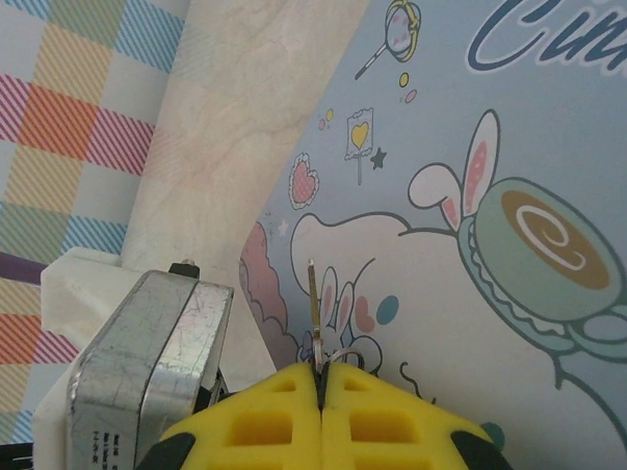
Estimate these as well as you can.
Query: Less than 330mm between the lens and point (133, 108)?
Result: No.
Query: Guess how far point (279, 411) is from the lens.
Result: ~71mm.
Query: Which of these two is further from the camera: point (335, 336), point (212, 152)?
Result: Point (212, 152).
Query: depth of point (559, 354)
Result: ~68mm.
